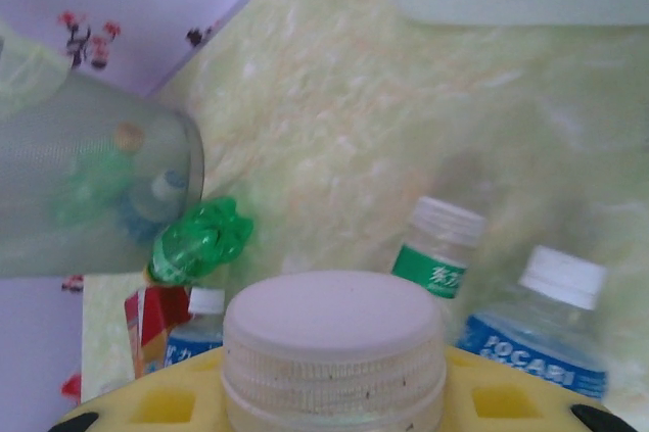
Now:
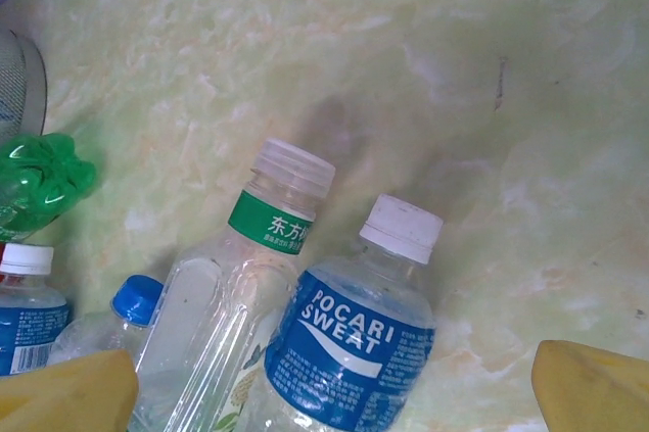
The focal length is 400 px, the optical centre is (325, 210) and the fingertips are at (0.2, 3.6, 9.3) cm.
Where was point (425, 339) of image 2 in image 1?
[600, 382]
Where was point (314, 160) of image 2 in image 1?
[465, 214]
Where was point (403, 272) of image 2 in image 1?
[569, 317]
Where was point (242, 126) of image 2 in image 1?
[383, 179]
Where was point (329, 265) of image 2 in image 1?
[496, 311]
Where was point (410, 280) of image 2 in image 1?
[576, 324]
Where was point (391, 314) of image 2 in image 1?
[567, 359]
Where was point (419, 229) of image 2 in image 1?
[582, 278]
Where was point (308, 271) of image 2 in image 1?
[474, 316]
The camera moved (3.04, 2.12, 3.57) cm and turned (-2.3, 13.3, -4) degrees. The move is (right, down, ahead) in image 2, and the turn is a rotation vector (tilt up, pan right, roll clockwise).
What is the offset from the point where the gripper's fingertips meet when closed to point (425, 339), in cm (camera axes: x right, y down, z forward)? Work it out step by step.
Same point in image 1: (600, 382)
Lens distortion: too large to triangulate
Estimated depth: about 15.5 cm
Right of the camera = (x - centre x) * depth / focal length = (425 - 325) * 15.5 / 400 = 3.9 cm
Down from the camera = (y - centre y) * depth / focal length = (339 - 210) * 15.5 / 400 = 5.0 cm
From the fingertips = (right, down, depth) - fingertips = (3.9, 5.0, 15.5) - (0.2, 3.6, 9.3) = (3.7, 1.4, 6.2) cm
Would closing now pinch that exact spot? no
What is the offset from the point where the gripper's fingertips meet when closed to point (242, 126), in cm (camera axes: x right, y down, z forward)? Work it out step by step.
Same point in image 1: (383, 179)
Lens distortion: small
With the camera's turn undone = (383, 179) rotated by (2.3, -13.3, 4) degrees = (292, 164)
Disparity in x = 292 - 242 = 50 px
Pixels from centre = 292 - 325 = -33 px
Depth = (focal length * move right - pixels from centre * move ahead) / disparity = (400 * 3.04 - (-33) * 3.57) / 50 = (1216 - (-117.81)) / 50 = 1333.81 / 50 = 26.7 cm
Right of the camera = (x - centre x) * depth / focal length = (242 - 325) * 26.7 / 400 = -5.5 cm
Down from the camera = (y - centre y) * depth / focal length = (126 - 210) * 26.7 / 400 = -5.6 cm
From the fingertips = (right, down, depth) - fingertips = (-5.5, -5.6, 26.7) - (0.2, 3.6, 9.3) = (-5.7, -9.2, 17.4) cm
Would closing now pinch that exact spot? no
